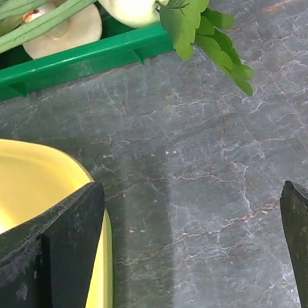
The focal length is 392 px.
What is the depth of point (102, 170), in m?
0.37
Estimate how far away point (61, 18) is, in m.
0.30
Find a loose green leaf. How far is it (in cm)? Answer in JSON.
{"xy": [198, 14], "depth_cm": 23.8}
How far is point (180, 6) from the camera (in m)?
0.28
